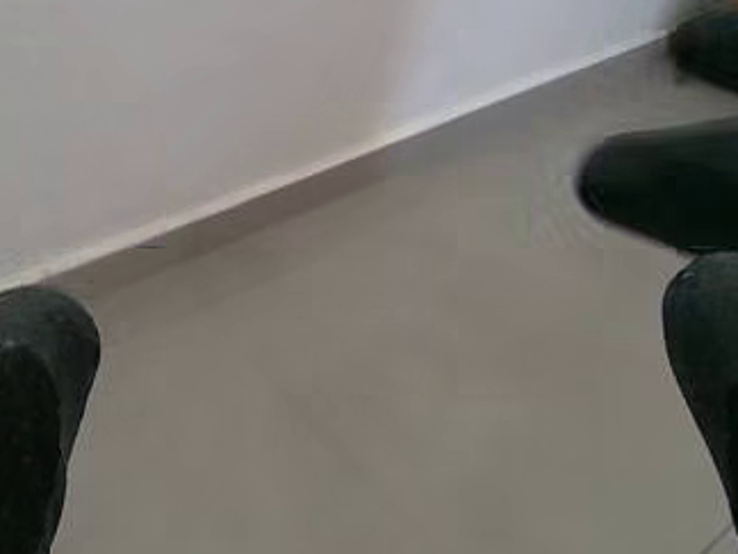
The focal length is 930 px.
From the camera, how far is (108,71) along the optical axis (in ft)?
2.67

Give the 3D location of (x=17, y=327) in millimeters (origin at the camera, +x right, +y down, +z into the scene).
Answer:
(-33, 5, 86)

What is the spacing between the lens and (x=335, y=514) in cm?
90.0

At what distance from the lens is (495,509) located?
0.94 metres

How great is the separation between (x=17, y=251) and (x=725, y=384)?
2.908ft

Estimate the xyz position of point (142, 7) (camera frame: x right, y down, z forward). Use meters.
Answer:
(-0.199, -0.236, 0.792)

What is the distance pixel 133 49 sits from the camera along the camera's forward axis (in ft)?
2.68

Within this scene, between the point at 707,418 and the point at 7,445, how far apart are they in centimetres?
6.7

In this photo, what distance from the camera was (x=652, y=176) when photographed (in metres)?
0.18

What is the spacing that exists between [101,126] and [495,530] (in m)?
0.54

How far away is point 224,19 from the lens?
2.847 ft

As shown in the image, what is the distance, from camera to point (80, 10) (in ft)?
2.46

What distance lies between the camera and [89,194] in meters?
0.91

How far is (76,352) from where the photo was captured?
0.319 feet

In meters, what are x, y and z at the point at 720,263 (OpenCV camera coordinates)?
(0.037, -0.002, 0.101)
